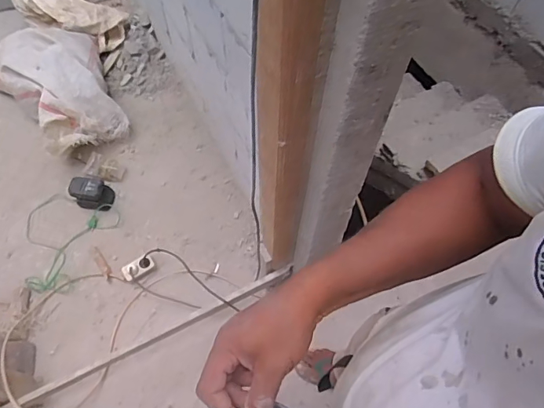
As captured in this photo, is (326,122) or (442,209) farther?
(326,122)

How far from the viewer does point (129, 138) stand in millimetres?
1730

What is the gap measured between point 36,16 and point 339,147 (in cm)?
169.1

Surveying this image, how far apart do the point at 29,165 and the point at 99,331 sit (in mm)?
702

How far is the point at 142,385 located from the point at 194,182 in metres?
0.728

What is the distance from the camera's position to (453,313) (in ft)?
1.292

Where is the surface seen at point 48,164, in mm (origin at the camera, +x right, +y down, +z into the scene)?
(-843, -150, 1703)

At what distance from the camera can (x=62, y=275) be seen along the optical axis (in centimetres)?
149.6

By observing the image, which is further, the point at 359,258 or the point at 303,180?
the point at 303,180

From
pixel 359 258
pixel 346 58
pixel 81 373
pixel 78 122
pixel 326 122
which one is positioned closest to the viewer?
pixel 359 258

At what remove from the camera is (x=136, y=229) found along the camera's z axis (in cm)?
159.8

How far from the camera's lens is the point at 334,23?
581 mm

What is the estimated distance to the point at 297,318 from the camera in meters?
0.405

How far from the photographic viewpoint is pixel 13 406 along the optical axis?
1.144m

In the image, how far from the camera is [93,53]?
1.813 metres

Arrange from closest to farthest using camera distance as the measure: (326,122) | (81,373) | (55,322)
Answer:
(326,122), (81,373), (55,322)

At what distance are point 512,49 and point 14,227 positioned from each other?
90.33 inches

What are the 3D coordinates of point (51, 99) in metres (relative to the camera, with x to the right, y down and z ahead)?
(-0.766, -0.364, 1.569)

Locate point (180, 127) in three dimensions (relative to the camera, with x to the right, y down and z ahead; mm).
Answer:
(-365, -307, 1810)

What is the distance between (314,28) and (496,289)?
1.293 feet

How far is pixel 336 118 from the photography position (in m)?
0.684

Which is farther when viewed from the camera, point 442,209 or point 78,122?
point 78,122

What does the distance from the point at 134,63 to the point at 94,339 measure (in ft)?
3.662
